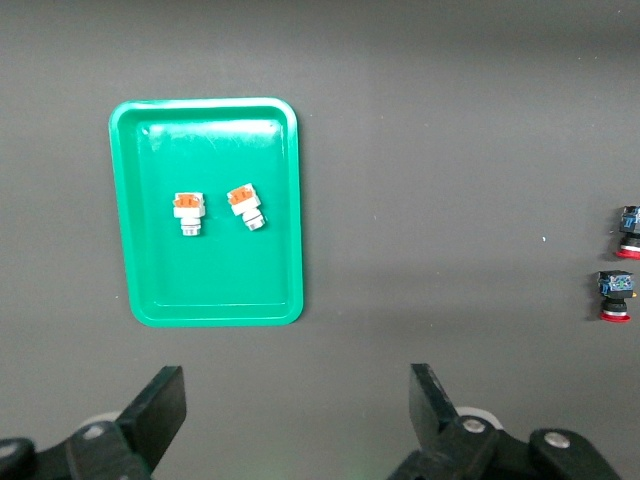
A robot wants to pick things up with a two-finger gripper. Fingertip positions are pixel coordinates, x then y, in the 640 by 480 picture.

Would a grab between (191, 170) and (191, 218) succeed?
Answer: No

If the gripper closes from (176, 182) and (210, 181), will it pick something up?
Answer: No

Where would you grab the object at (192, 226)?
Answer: [[200, 184], [200, 241]]

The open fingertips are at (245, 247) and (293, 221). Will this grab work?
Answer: No

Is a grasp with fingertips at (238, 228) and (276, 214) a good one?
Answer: Yes

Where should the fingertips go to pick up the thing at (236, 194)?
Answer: [[232, 215], [267, 198]]

